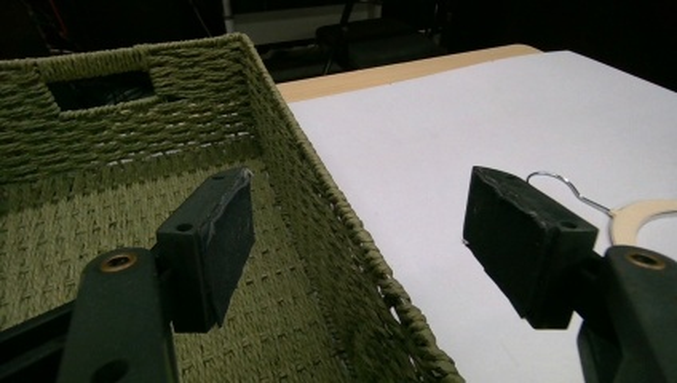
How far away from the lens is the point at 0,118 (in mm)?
292

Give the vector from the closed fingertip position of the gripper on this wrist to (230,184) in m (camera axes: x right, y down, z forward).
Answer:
(-0.039, -0.004, -0.019)

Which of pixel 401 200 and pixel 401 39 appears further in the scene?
pixel 401 39

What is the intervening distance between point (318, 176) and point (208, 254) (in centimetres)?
11.1

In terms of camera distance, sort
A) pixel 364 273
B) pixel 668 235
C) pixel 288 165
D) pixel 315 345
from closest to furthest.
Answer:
pixel 364 273, pixel 315 345, pixel 288 165, pixel 668 235

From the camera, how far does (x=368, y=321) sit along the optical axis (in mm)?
159

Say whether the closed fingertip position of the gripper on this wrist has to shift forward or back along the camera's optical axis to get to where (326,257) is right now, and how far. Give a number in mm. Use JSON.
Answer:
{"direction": "forward", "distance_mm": 93}

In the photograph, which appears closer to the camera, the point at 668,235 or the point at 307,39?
the point at 668,235

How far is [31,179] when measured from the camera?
33.1 cm

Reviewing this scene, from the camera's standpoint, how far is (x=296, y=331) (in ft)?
0.765

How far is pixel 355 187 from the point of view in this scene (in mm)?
351

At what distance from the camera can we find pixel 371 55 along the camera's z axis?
45.75 inches

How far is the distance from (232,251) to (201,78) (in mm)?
297

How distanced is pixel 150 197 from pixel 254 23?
1.616 metres

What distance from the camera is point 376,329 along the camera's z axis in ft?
0.499

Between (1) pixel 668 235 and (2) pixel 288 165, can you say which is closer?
(2) pixel 288 165

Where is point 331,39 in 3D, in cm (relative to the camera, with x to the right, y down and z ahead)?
(-2.7, -55.6, 125.6)

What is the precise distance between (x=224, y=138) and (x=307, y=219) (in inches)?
8.05

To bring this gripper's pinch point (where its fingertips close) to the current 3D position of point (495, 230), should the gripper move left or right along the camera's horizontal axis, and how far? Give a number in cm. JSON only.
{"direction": "right", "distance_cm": 3.1}

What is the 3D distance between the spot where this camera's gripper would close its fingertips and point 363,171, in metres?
0.260

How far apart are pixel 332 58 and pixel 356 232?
1210 mm

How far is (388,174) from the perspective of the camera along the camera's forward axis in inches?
14.49

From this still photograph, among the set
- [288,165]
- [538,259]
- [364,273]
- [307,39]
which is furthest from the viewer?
[307,39]

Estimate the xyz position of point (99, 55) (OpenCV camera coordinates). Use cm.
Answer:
(-20.1, -11.5, 28.9)

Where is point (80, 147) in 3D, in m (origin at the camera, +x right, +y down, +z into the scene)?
(-0.249, -0.043, 0.331)

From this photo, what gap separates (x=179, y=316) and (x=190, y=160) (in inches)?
12.65

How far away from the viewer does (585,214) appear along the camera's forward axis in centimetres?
33.3
